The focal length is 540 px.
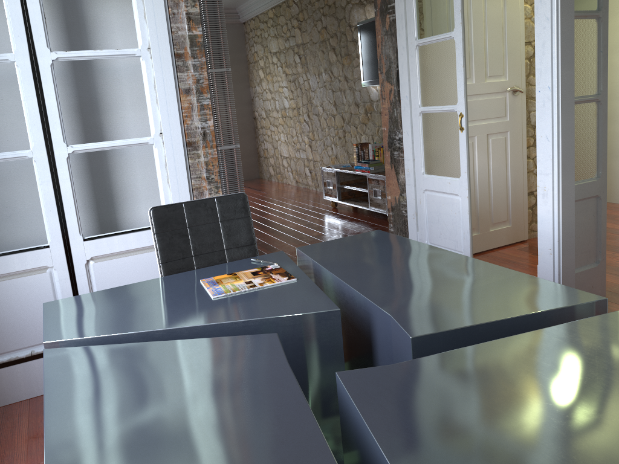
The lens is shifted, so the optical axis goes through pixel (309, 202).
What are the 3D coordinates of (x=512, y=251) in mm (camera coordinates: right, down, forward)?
(1581, 387, 4174)

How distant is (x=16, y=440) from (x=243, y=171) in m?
7.75

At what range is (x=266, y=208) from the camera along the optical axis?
6.93 m

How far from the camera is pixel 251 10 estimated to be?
8.87 m

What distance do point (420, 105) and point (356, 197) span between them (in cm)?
285

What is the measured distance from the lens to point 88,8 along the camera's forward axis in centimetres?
281

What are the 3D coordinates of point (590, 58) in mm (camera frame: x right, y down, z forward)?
(1480, -755, 2822)

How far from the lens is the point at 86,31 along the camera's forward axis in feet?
9.26

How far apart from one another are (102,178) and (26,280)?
26.8 inches

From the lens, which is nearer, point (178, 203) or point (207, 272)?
point (207, 272)

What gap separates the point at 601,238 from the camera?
302cm

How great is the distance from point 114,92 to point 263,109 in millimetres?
6435

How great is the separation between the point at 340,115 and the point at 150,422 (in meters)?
6.09

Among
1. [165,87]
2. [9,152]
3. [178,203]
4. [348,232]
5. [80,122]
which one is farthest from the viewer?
[348,232]

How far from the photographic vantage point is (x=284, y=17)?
7.95 m

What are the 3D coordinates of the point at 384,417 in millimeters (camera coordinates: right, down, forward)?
(147, 422, 1046)

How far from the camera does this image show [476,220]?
13.6 feet

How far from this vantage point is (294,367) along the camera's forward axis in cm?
163

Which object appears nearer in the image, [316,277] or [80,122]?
[316,277]

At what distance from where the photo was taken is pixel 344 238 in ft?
7.95

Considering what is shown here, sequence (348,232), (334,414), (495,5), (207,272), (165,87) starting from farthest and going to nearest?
(348,232), (495,5), (165,87), (207,272), (334,414)

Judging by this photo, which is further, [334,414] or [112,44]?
[112,44]

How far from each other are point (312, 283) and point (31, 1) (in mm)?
1796
